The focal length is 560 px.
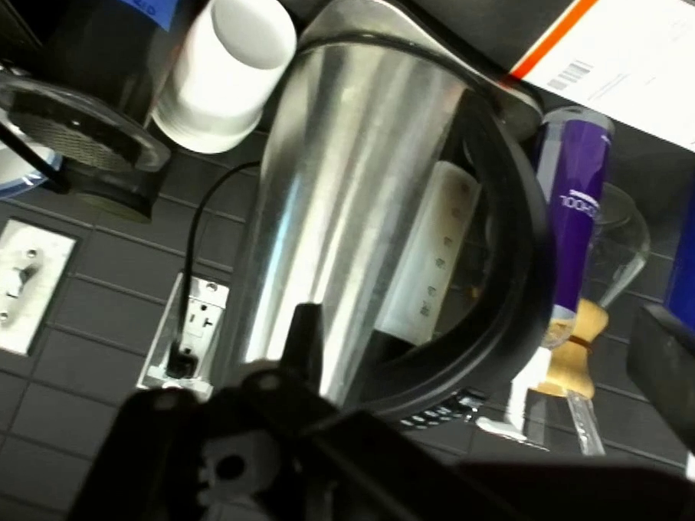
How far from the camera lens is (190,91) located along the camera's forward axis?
1.202ft

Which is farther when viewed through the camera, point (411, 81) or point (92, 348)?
point (92, 348)

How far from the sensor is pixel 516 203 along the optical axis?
0.278 metres

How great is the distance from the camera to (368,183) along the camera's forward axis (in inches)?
12.60

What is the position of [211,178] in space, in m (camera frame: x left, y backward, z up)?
(0.123, -0.520, 0.075)

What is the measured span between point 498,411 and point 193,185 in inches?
13.42

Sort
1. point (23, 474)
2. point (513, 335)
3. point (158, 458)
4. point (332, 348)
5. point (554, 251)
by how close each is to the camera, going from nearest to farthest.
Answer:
1. point (158, 458)
2. point (513, 335)
3. point (554, 251)
4. point (332, 348)
5. point (23, 474)

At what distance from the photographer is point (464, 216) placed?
1.063 feet

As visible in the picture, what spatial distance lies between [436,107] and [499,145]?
0.154 feet

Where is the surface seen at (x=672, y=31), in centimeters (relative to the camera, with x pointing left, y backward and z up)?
(-16.3, -27.5, 11.5)

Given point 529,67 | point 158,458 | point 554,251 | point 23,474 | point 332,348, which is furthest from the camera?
point 23,474

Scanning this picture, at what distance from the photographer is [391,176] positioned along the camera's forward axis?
12.56 inches

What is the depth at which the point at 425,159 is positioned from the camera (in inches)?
12.65

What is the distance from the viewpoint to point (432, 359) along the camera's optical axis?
267 mm

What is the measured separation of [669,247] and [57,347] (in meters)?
0.554

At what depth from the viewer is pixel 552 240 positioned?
0.278m

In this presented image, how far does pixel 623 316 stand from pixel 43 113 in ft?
1.578

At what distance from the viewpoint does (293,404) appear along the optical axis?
0.351 feet

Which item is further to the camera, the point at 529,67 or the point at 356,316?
the point at 529,67

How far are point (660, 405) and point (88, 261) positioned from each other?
489 mm

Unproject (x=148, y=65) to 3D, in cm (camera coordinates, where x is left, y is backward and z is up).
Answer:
(11.3, -32.5, 11.1)

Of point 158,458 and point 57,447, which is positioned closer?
point 158,458

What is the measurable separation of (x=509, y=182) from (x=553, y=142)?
0.091 m
